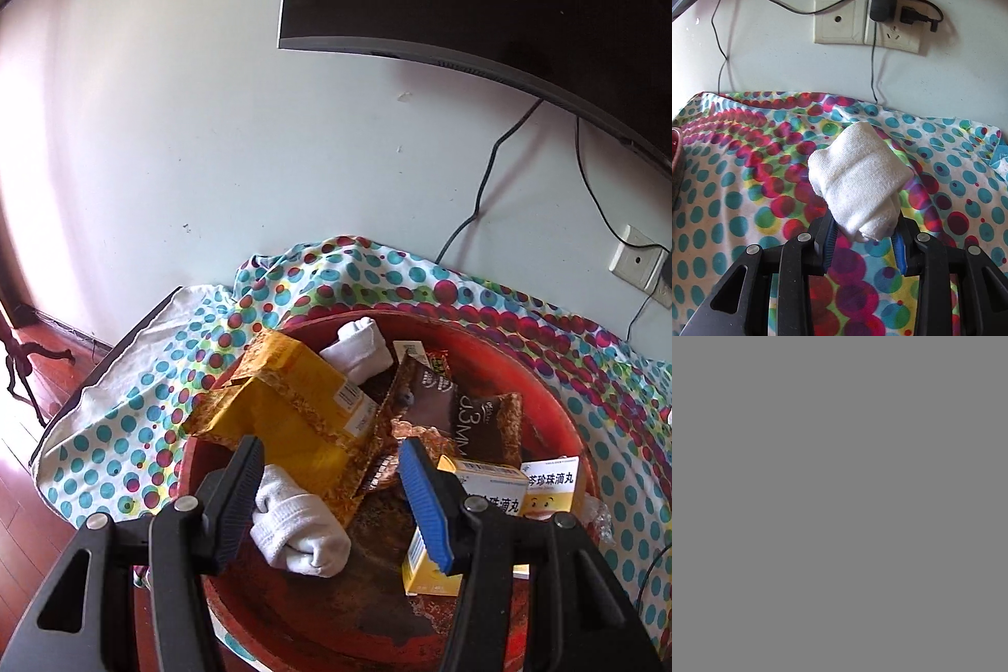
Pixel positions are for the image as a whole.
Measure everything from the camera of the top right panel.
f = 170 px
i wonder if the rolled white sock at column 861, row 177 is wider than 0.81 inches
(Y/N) Y.
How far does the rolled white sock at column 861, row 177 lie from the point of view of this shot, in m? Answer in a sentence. The rolled white sock at column 861, row 177 has a depth from the camera of 0.089 metres.
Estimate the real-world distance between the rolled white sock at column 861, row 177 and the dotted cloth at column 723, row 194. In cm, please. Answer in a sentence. From the rolled white sock at column 861, row 177 to the dotted cloth at column 723, row 194 it is 18.7 centimetres.
